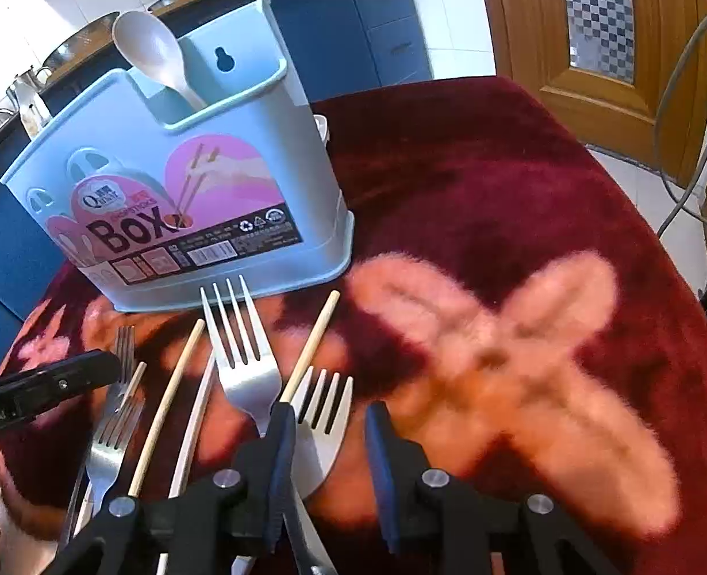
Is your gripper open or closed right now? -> It's open
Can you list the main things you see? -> Forks, chopsticks, a spoon, a blue utensil box, a patterned red cloth, a wooden door
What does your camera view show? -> A light blue chopsticks box with a spoon in it stands on a dark red floral cloth, with forks and chopsticks lying in front of it and a wooden door in the background.
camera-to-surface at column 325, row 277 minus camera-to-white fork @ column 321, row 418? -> By about 5.9 centimeters.
